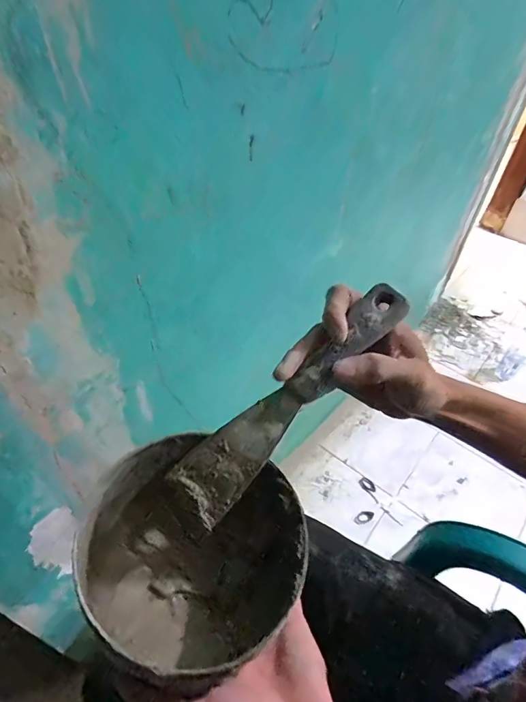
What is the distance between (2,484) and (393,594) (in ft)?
1.547

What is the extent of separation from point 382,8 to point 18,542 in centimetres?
72.7

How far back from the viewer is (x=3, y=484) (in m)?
0.435

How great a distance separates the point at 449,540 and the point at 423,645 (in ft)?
0.403

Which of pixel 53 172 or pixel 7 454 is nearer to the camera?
pixel 53 172

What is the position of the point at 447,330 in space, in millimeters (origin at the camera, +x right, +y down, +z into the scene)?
(724, -79, 1598)

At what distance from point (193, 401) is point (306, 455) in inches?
23.15

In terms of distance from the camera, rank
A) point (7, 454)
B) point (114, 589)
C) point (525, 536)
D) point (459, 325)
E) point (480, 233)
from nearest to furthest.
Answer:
point (114, 589)
point (7, 454)
point (525, 536)
point (459, 325)
point (480, 233)

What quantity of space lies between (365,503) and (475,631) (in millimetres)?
642

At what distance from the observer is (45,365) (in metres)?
0.404

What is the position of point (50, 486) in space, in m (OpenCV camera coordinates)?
(-0.257, 0.163, 0.492)

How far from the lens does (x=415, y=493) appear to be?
1.116 metres

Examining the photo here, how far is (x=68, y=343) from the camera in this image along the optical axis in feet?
1.355

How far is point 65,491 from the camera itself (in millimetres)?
521

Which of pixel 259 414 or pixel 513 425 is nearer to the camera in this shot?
pixel 259 414

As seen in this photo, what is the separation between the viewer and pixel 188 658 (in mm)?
283

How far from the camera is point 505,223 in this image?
2.182 meters

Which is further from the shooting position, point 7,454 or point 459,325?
point 459,325

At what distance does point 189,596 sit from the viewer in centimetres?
30.8

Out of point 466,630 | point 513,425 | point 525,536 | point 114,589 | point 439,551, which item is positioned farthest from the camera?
point 525,536

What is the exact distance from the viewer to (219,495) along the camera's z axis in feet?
0.885

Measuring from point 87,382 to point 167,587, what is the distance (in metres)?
0.244

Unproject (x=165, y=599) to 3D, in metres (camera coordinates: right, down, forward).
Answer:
(-0.073, 0.185, 0.305)
